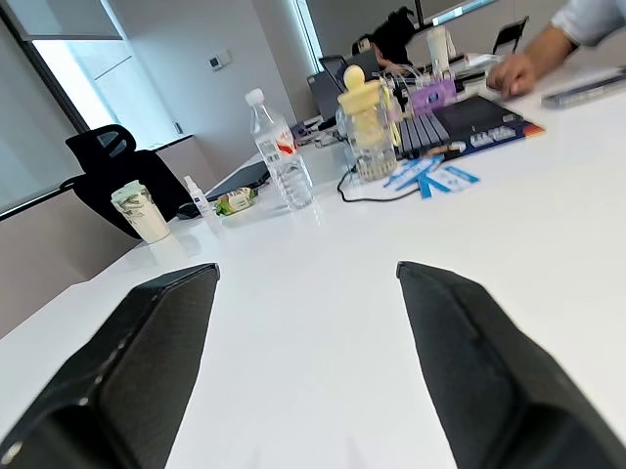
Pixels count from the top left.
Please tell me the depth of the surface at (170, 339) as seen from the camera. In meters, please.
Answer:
The surface at (170, 339) sits 0.070 m from the camera.
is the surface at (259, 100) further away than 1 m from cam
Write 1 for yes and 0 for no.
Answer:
0
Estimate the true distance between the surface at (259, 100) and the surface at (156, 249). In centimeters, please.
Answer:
The surface at (259, 100) and the surface at (156, 249) sit about 47.4 cm from each other.
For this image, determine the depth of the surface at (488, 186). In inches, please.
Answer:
The distance from the camera to the surface at (488, 186) is 16.3 in.
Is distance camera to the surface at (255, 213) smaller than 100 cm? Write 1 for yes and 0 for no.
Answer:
1
